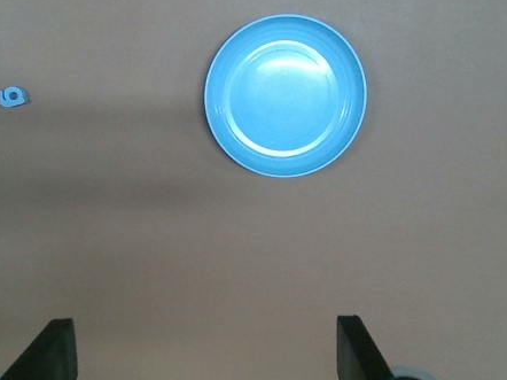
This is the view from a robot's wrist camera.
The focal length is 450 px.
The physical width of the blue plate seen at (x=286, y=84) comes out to 7.7 inches.
